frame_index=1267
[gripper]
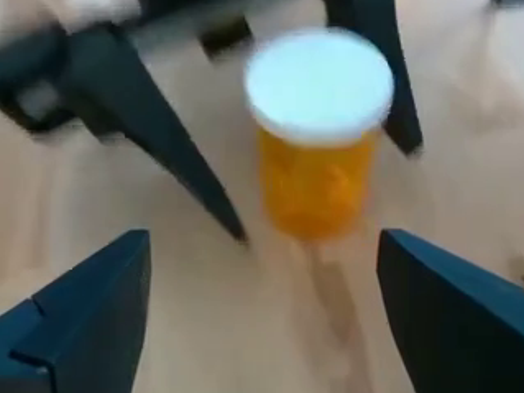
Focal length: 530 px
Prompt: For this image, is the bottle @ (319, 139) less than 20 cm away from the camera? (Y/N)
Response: Y

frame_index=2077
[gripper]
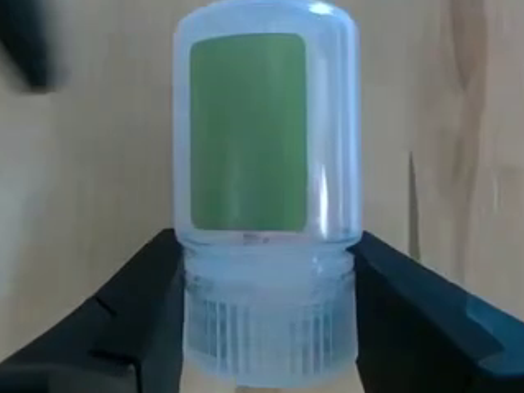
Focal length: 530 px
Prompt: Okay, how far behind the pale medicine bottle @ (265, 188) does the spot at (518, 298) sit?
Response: About 6.2 cm.

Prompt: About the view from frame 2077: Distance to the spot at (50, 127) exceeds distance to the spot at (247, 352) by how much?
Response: The gap is 2.7 cm.

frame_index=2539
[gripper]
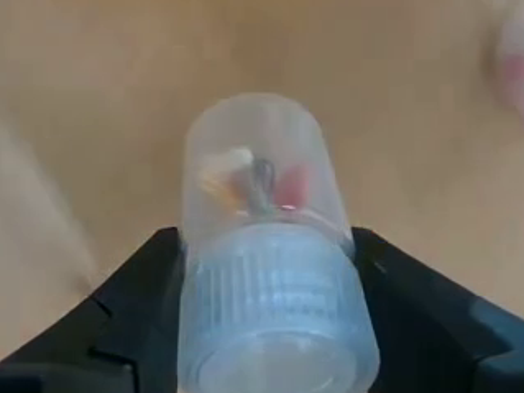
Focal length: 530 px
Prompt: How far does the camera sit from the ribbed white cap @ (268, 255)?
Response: Around 8.8 cm.

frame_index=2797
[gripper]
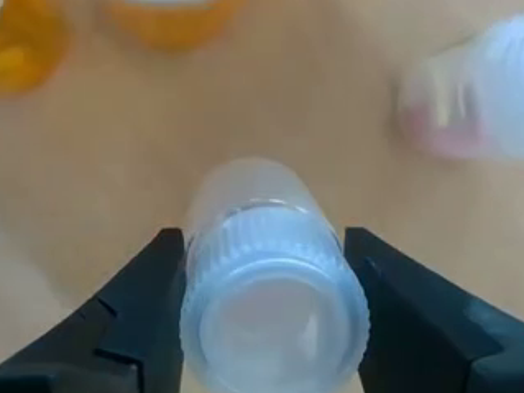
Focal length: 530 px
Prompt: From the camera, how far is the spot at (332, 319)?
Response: I'd estimate 8.2 cm.

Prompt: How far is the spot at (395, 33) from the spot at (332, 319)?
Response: I'd say 11.7 cm.

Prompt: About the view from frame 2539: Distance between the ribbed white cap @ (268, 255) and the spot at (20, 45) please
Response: Around 22.3 cm, point to point.

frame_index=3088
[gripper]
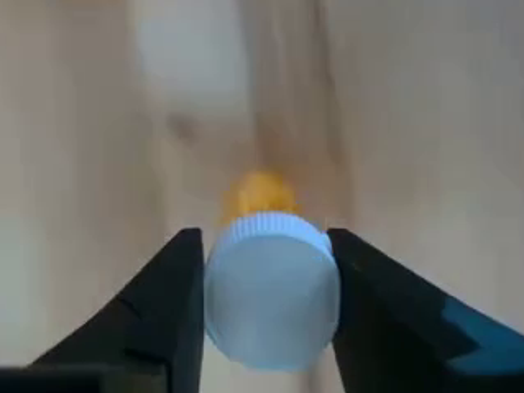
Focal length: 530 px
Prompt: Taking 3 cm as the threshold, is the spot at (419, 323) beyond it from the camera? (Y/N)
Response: Y

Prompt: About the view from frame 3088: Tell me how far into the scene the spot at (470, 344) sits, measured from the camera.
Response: About 6.5 cm from the camera.

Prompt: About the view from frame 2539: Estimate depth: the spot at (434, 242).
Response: Roughly 30.8 cm.

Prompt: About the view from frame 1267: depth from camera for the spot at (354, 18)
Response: It's 18.5 cm away.

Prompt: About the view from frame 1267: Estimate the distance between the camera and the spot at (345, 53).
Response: I'd estimate 17.1 cm.

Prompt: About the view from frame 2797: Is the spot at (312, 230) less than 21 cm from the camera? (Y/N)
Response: Y

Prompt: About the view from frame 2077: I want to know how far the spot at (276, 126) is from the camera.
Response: About 8.3 cm.

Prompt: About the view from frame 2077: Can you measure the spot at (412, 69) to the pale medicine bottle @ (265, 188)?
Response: Somewhere around 7.6 cm.

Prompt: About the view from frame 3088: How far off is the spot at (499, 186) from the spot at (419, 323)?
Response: Somewhere around 10.2 cm.

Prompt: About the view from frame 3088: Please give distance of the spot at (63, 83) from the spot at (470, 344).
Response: Roughly 13.4 cm in a straight line.

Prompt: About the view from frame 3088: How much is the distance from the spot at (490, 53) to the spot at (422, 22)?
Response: ~2.1 cm

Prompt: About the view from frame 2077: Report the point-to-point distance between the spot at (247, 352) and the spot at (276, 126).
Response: Estimated: 3.6 cm.

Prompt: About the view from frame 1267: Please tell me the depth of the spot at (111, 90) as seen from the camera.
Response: Depth: 16.9 cm.

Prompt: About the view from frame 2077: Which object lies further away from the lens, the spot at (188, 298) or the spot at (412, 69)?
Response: The spot at (412, 69), it's more distant.

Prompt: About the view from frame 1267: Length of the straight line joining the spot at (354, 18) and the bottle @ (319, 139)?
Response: Roughly 5.7 cm in a straight line.

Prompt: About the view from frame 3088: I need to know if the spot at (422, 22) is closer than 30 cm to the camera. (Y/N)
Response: Y

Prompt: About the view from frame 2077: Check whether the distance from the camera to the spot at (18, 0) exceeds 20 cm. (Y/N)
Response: N

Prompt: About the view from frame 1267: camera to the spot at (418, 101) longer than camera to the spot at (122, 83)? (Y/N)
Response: Y

